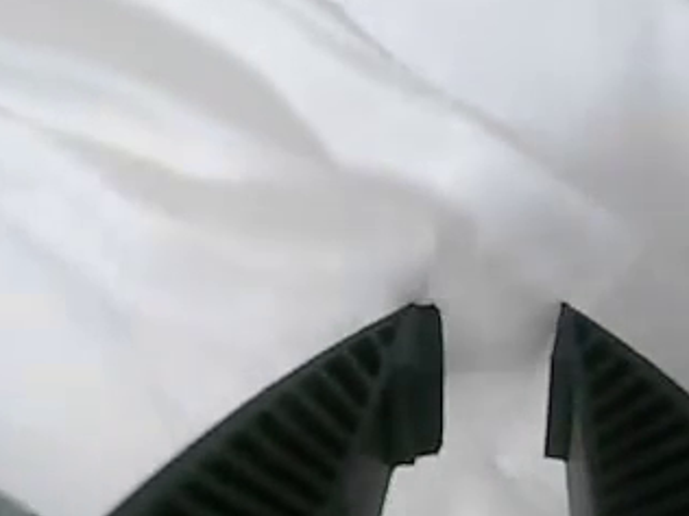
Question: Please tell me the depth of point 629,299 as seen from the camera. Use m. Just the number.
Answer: 0.128

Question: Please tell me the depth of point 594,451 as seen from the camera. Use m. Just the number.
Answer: 0.102

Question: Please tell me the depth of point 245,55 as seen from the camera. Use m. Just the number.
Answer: 0.122

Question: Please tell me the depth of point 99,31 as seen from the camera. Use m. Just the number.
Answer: 0.124

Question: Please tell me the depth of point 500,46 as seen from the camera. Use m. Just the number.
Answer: 0.115

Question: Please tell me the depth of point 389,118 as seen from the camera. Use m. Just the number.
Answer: 0.122

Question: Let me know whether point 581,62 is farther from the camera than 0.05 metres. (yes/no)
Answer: Yes

